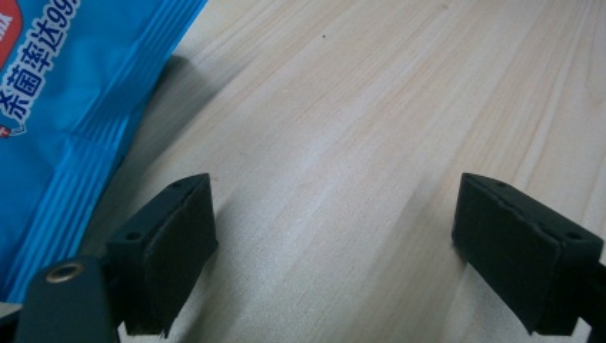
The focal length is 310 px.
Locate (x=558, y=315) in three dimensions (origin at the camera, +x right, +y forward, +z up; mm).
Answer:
(51, 62, -29)

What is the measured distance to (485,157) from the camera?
11.8 centimetres

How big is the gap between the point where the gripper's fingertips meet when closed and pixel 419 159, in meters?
0.037

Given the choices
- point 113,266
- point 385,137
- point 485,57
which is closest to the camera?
point 113,266

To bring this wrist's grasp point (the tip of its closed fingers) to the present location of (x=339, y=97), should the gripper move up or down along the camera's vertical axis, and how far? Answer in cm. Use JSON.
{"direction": "up", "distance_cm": 3.9}

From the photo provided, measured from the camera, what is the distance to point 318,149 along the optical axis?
0.393 ft

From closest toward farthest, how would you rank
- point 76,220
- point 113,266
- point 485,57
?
point 113,266
point 76,220
point 485,57

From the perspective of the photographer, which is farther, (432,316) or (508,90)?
(508,90)

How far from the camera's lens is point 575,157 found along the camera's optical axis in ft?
0.389

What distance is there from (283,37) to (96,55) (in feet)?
0.278

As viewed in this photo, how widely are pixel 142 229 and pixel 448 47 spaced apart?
151 mm

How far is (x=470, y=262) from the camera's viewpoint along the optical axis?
0.303 feet

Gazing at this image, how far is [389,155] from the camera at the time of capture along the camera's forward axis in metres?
0.119

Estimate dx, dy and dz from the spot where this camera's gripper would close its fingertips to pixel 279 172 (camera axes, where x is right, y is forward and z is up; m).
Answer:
(-0.018, 0.002, 0.007)

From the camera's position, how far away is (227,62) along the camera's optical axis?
14.3 cm

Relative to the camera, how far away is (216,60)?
0.143 m

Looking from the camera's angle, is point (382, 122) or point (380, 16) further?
point (380, 16)

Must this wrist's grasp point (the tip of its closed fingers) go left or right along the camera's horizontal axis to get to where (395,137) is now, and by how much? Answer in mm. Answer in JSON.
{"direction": "right", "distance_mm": 27}

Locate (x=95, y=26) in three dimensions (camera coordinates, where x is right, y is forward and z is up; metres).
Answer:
(-0.061, 0.090, 0.042)

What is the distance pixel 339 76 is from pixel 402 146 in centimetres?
4.3

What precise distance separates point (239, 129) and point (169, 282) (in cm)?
7.1

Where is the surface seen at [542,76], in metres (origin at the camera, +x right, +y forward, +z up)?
(0.108, 0.139, 0.043)

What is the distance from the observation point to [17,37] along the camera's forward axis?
7.8 cm

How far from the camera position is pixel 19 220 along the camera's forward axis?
7.4cm

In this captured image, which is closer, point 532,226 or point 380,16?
point 532,226

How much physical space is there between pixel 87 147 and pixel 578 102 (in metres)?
0.187

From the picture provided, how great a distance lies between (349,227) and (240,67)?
0.087 metres
